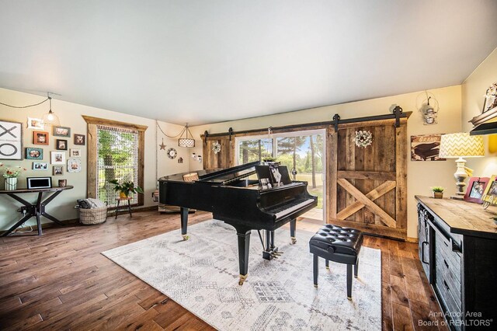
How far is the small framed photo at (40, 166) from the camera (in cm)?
404.1
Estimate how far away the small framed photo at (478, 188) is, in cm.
216.2
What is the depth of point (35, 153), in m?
3.957
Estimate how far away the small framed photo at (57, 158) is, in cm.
425.0
